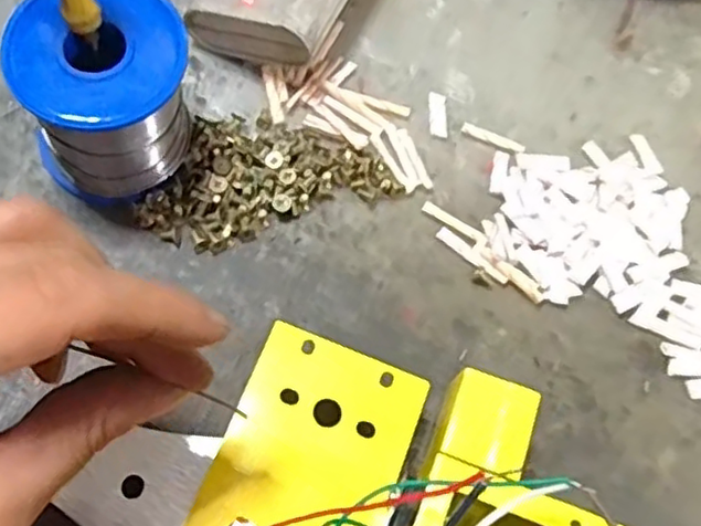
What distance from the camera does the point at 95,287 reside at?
143 mm

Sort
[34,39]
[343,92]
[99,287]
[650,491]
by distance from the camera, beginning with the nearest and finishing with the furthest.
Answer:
[99,287], [34,39], [650,491], [343,92]

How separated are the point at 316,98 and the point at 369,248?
7.3 cm

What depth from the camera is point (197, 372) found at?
0.18 m

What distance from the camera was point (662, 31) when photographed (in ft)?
1.22

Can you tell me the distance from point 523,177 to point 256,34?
0.13m

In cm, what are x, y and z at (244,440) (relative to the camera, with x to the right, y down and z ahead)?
(-3.6, 6.0, 24.2)

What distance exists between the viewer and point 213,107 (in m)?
0.32

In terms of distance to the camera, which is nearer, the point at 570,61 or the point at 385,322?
the point at 385,322

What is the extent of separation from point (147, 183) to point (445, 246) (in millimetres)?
128

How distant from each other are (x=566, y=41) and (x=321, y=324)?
0.19 m

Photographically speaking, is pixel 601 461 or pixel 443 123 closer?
pixel 601 461

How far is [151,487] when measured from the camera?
0.24 meters

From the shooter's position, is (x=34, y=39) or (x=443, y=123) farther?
(x=443, y=123)

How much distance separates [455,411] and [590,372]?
0.273ft

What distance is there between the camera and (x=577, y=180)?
331mm

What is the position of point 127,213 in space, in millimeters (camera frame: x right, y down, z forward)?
(-93, -21, 291)

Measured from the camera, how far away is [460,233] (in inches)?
12.35

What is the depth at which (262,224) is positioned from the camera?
299 millimetres

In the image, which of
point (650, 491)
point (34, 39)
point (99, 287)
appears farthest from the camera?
point (650, 491)

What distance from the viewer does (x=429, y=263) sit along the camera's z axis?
30.9cm

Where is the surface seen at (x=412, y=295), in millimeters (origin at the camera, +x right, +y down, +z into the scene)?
(24, 13, 303)

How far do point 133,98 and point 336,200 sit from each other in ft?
0.33
